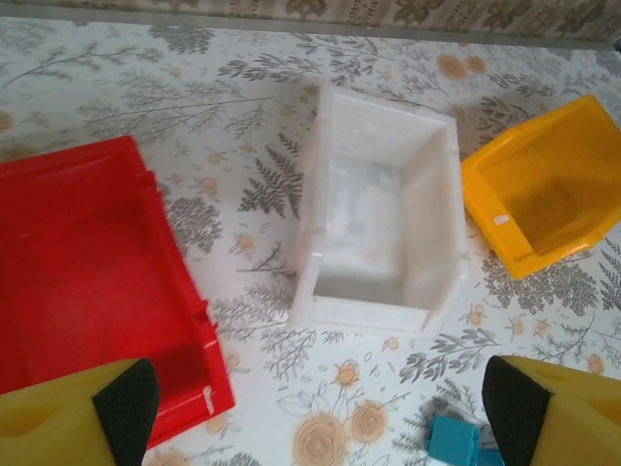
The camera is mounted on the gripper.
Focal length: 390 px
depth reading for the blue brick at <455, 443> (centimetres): 28.6
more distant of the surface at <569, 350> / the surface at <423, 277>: surface at <569, 350>
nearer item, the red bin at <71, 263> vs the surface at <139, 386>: surface at <139, 386>
